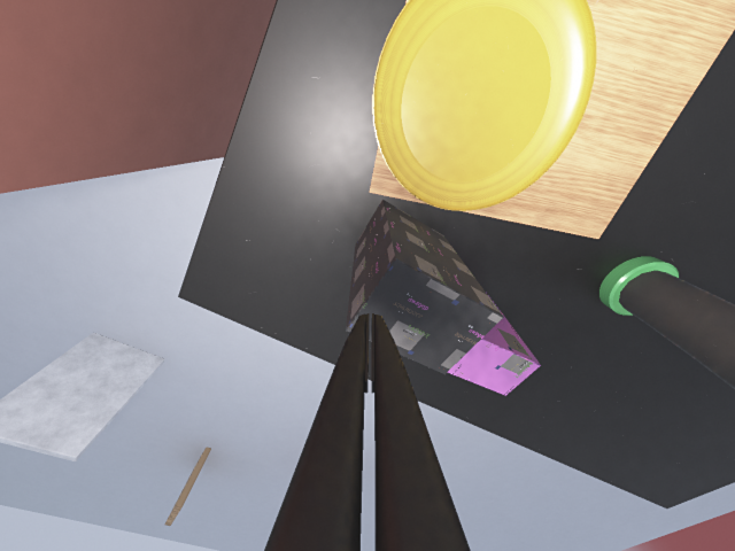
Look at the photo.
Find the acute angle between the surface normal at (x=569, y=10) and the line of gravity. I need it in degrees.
29
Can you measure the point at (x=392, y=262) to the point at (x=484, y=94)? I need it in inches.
9.3
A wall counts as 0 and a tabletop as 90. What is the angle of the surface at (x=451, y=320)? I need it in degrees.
90
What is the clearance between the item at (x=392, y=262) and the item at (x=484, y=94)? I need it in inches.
1.0
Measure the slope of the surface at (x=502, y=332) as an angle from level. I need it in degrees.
90
